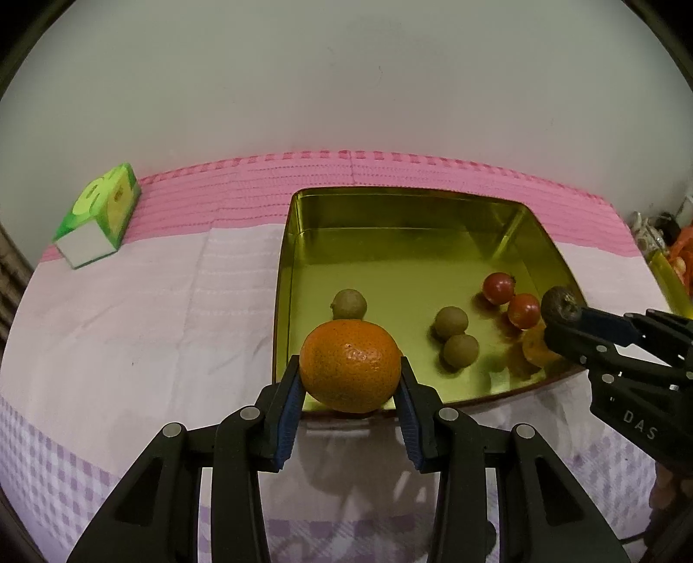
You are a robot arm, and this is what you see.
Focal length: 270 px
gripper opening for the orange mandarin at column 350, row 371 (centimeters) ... 4
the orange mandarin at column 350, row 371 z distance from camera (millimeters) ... 91
